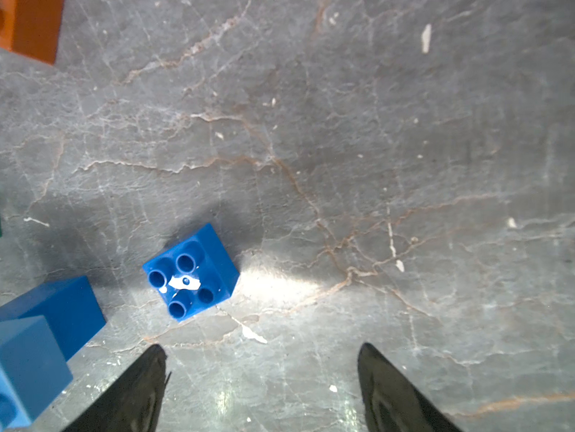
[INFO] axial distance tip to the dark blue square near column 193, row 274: 23 millimetres
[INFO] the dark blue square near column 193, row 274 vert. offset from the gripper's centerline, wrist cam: up 19 millimetres
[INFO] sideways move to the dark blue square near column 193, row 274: left 31 millimetres
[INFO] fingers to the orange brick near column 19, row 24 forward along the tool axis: 53 millimetres
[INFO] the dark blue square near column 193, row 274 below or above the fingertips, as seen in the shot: above
